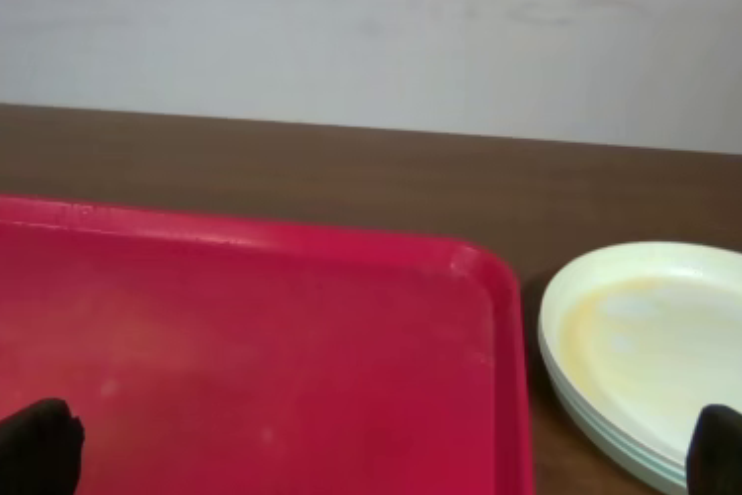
### How far would my fingertips travel in a straight line to get to the tray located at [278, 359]?
about 26.3 centimeters

